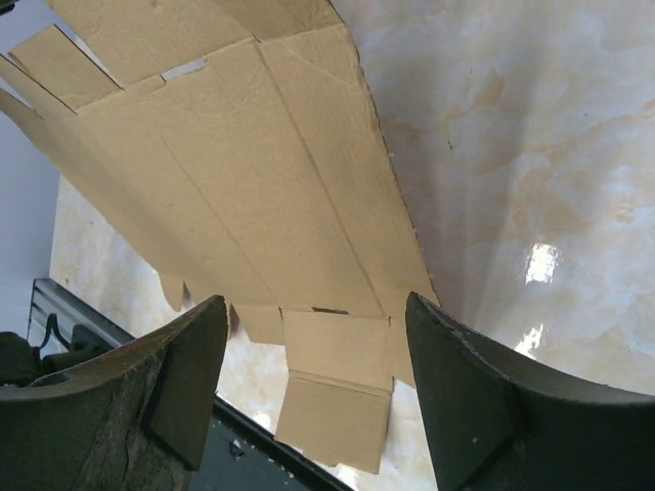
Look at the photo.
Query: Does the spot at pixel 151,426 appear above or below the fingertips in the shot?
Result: below
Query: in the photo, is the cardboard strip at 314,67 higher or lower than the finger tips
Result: higher
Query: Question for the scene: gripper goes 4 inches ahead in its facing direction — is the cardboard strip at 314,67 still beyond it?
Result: no
